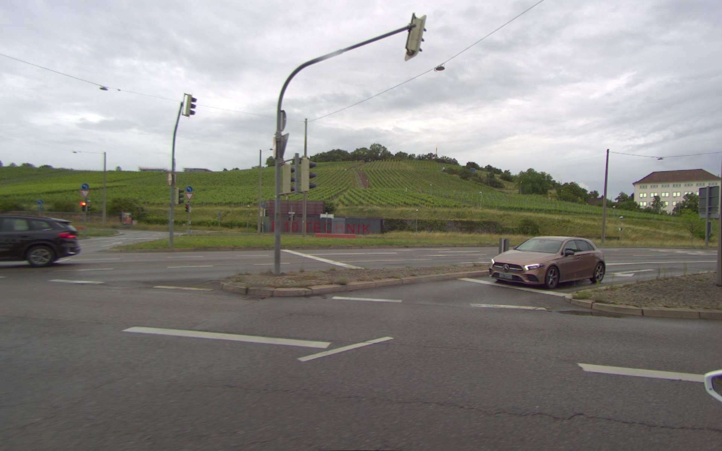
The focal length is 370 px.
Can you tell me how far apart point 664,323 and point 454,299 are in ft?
12.2

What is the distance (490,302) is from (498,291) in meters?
1.45

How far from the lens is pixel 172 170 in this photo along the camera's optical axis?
64.8ft

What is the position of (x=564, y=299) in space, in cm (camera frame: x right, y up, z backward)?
(458, -156, -845)

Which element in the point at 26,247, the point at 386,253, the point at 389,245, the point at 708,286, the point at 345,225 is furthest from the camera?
the point at 345,225

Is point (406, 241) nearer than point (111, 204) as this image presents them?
Yes

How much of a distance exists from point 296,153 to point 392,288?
4140 mm

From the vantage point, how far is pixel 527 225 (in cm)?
6250

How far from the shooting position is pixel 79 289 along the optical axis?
7940 millimetres

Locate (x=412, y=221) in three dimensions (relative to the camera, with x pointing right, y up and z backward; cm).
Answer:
(860, 108, -6498)

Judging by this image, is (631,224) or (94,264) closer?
(94,264)

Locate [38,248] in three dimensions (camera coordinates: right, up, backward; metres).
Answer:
(-10.38, -0.63, -11.81)

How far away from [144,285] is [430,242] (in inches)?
799

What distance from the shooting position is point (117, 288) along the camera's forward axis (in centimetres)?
817

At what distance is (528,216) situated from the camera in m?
63.6

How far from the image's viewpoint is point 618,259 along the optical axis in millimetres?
18869

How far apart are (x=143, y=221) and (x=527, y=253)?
61.5 m

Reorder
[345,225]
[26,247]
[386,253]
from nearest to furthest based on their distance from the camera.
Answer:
[26,247], [386,253], [345,225]

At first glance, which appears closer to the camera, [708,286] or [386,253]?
[708,286]

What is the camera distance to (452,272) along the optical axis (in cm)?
1201

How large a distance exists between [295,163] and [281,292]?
323cm

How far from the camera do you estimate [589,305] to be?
784 centimetres

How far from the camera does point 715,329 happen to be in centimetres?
614
